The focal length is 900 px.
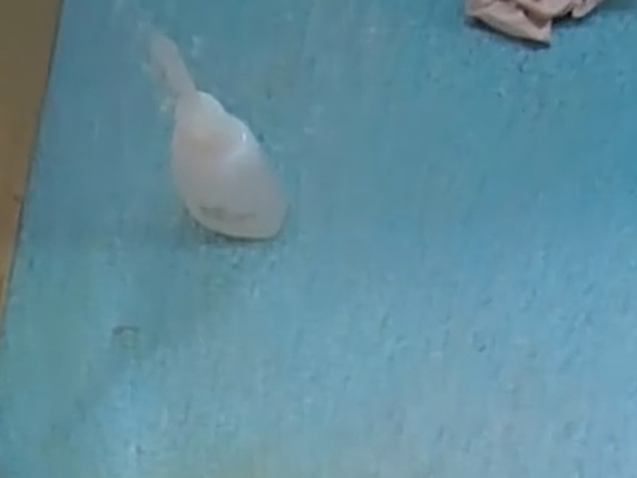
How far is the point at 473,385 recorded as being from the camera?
0.30 metres

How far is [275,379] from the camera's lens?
30.7 cm

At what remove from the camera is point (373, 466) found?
0.29 m

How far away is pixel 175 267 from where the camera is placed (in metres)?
0.33

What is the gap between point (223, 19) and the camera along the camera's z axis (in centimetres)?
37.8

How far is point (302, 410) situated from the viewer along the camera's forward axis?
301 millimetres

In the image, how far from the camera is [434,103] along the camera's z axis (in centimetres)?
34.8

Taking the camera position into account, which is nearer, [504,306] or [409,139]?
[504,306]

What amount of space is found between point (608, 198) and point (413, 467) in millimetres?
120

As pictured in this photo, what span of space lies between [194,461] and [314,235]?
88mm

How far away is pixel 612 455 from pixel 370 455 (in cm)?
7.9

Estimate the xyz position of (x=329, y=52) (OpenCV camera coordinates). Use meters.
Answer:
(0.006, -0.073, 0.364)

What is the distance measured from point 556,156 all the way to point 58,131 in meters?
0.19

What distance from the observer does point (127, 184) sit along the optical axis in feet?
1.15

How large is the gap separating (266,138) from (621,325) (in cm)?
14.8

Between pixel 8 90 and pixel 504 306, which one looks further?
pixel 8 90

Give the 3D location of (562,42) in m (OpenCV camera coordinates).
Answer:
(0.096, -0.077, 0.349)

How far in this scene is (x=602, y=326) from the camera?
29.8 cm

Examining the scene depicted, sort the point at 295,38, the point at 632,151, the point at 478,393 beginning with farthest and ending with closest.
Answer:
the point at 295,38
the point at 632,151
the point at 478,393

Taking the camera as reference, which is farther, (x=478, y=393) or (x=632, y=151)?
(x=632, y=151)

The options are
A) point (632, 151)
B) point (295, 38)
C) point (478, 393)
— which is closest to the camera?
point (478, 393)

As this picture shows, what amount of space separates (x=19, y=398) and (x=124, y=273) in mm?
54

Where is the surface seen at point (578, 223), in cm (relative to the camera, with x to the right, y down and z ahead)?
(9.4, -0.6, 31.6)
